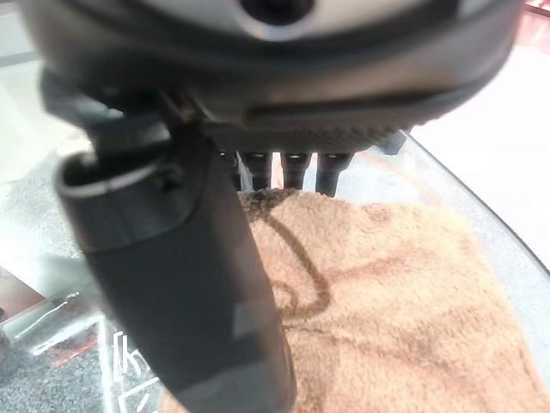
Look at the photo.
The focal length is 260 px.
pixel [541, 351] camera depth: 16.1 centimetres
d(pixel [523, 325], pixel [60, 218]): 37.4 centimetres
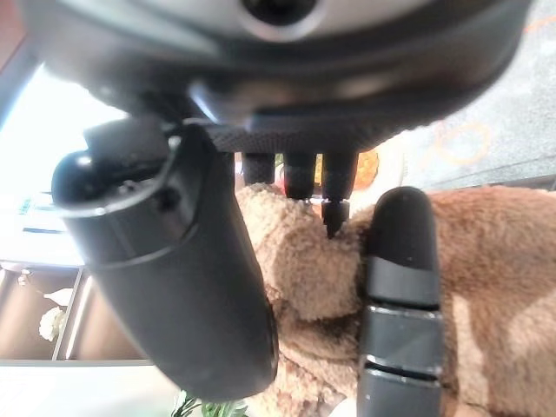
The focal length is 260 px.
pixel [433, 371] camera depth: 7.2 centimetres
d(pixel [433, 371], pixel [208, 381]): 6.2 centimetres
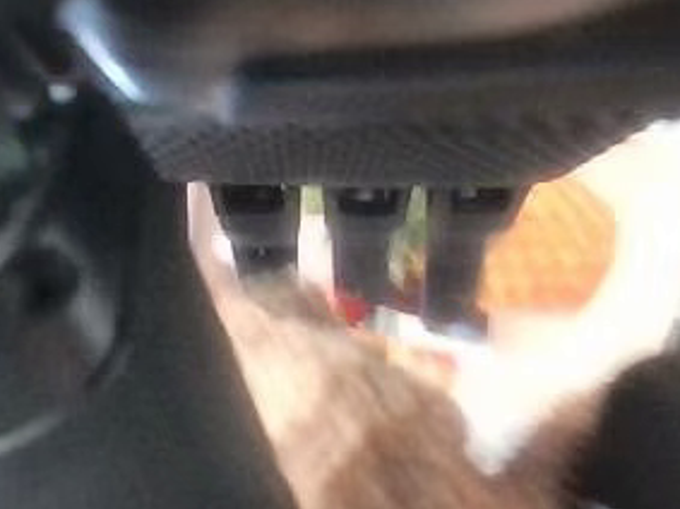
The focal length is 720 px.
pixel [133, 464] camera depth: 6.0 centimetres
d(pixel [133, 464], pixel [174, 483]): 0.5 centimetres
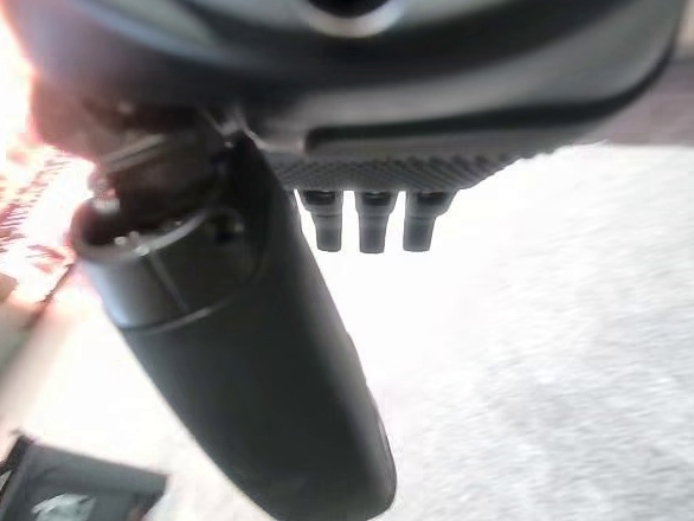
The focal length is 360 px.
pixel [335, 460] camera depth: 8.3 centimetres
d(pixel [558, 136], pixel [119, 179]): 7.0 centimetres
